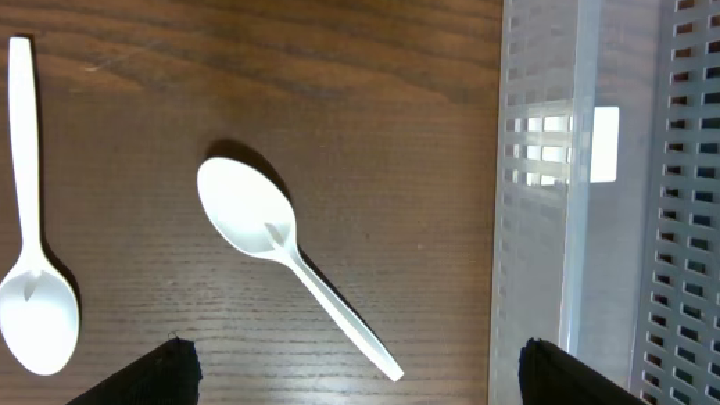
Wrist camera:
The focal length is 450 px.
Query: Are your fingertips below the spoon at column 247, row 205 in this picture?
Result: yes
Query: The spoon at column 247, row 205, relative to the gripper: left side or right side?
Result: left
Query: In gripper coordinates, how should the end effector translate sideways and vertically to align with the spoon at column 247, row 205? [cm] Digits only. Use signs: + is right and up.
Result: -5.5, -3.2
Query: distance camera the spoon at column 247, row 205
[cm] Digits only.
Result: 23.5
